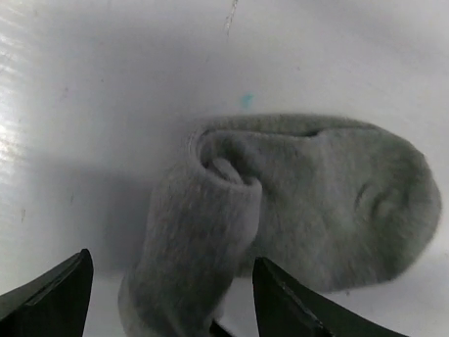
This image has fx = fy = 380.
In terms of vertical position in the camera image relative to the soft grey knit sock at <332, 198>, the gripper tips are further down.
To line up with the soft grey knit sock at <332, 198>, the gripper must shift right.
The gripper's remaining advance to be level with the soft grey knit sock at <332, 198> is 0.035 m.
